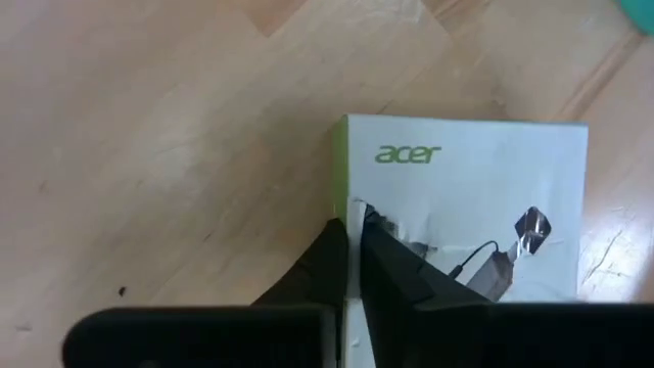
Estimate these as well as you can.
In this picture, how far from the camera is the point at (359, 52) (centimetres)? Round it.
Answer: 9
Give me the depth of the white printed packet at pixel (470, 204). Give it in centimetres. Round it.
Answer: 10
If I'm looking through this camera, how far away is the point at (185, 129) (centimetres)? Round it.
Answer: 9
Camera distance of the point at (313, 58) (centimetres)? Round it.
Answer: 9
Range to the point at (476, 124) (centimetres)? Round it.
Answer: 9
